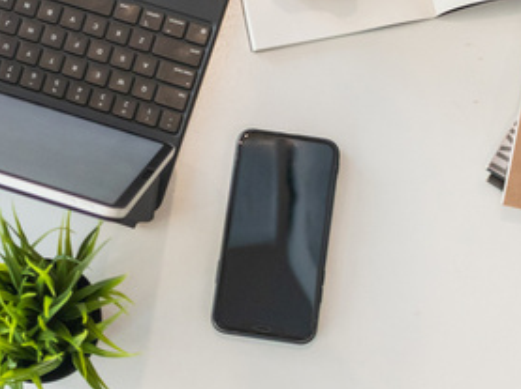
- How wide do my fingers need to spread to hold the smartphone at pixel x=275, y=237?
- 0.072 m
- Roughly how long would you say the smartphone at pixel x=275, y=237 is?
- 0.144 m
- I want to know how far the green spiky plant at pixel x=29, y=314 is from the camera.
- 0.725 m
